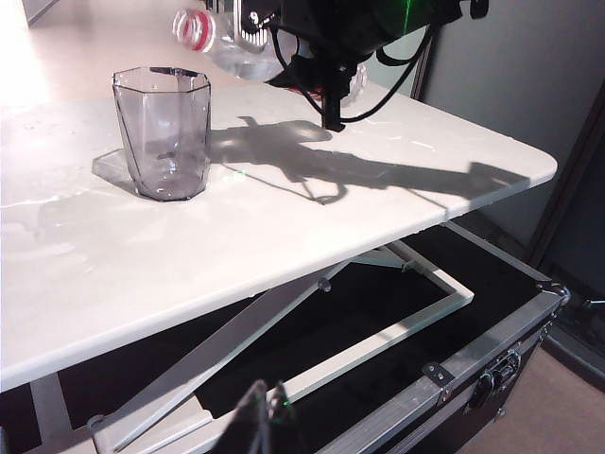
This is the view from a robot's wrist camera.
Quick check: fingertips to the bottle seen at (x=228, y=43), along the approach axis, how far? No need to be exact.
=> 14 in
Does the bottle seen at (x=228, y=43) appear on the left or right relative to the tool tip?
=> left
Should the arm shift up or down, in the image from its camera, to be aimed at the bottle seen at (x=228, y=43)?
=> up
